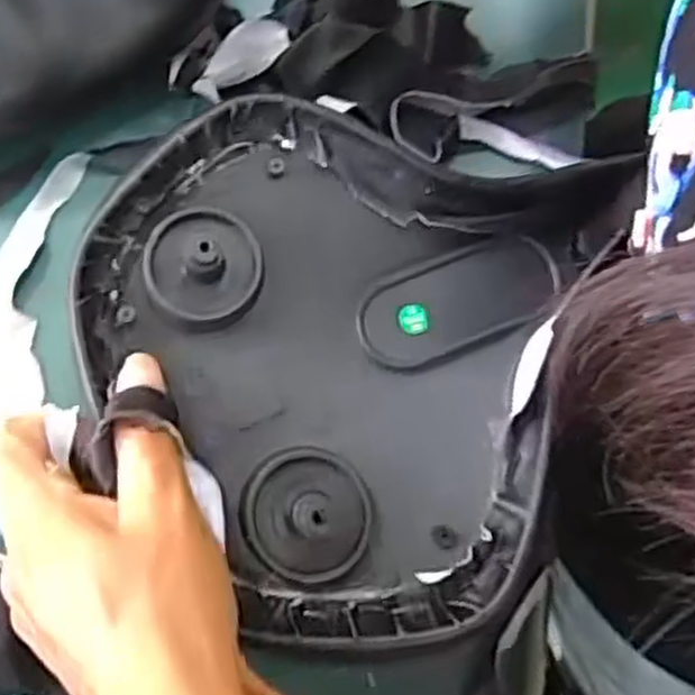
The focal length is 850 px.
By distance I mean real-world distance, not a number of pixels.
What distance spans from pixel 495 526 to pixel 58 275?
192mm

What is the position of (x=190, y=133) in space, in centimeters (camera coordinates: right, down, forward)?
(-5.4, -7.4, 28.3)

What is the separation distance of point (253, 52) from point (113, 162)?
0.255ft

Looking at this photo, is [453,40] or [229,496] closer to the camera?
[229,496]

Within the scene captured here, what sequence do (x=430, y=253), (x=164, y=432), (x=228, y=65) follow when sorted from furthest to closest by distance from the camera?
(x=228, y=65)
(x=430, y=253)
(x=164, y=432)

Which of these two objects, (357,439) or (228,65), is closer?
(357,439)

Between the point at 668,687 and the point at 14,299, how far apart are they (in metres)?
0.37

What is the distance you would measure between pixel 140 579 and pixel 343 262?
0.411 ft

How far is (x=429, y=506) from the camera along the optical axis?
29.2 centimetres

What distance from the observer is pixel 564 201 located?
32.0 centimetres

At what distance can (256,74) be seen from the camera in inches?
14.09

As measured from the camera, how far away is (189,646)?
23.7 cm

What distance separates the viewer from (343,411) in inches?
11.73

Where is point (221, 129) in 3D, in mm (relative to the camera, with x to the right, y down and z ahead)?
(-43, -75, 286)

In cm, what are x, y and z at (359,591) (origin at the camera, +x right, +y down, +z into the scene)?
(0.3, 7.5, 28.2)

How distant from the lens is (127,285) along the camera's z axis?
29.5cm

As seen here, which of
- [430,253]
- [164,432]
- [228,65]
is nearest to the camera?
[164,432]

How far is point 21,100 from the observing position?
310 mm

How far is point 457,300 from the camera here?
0.31 meters

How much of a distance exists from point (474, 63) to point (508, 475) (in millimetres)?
193

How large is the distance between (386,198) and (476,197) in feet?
0.10

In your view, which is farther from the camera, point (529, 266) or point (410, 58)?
point (410, 58)

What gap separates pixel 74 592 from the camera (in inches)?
9.57
